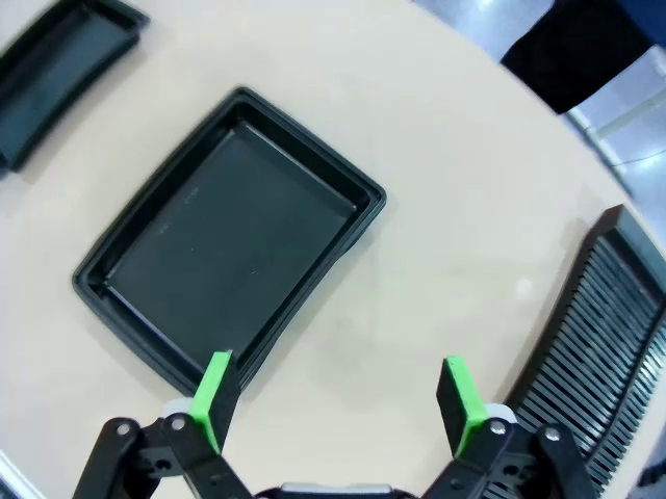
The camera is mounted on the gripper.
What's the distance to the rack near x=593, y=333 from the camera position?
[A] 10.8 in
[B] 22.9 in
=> [A] 10.8 in
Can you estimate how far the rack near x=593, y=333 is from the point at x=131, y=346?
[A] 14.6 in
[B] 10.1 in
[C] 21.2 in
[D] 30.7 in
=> [A] 14.6 in
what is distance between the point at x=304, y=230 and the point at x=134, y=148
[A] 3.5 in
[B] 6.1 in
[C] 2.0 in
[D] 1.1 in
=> [B] 6.1 in
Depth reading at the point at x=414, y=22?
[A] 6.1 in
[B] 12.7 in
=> [B] 12.7 in
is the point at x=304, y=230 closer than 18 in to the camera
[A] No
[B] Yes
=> [B] Yes
